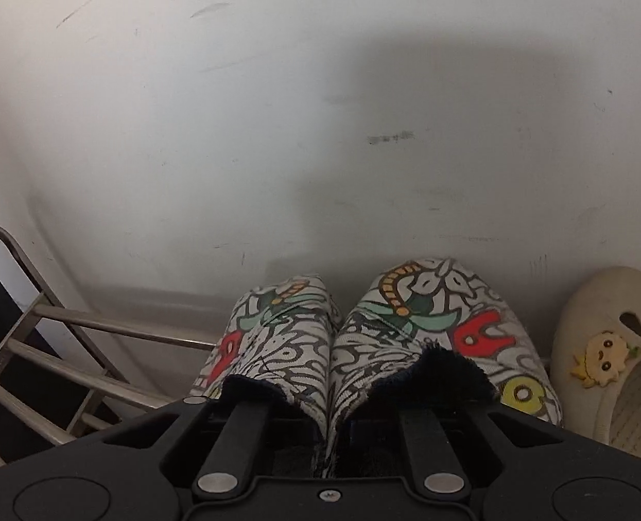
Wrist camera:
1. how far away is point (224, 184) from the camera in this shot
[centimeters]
25.0 cm
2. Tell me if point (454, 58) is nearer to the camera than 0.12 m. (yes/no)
No
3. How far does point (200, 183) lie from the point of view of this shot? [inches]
10.1 in
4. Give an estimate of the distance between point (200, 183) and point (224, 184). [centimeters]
2.0 cm
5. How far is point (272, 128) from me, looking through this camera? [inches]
8.5 in
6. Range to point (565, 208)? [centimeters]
18.5 cm
